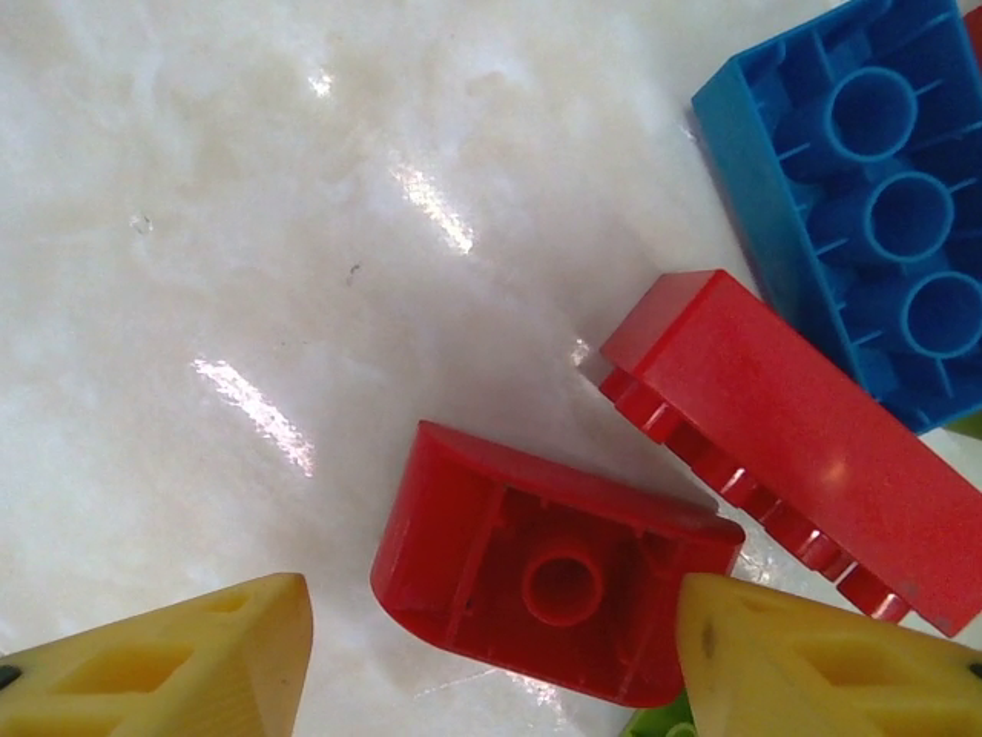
- Is the gripper positioned right of where the long red brick at <798, 446> is?
- No.
- are your jaws left of the upturned blue brick at <875, 185>?
- Yes.
- Horizontally, relative to the long red brick at <798, 446>, is the upside-down red brick at <553, 555> left or right in the picture?
- Left.
- Say whether the upturned blue brick at <875, 185> appears up or down from the long red brick at <798, 446> in the image.
- Up.
- The upside-down red brick at <553, 555> doesn't move. Which direction in the frame, up or down, does the upturned blue brick at <875, 185> have to travel to reach it?
- Down.
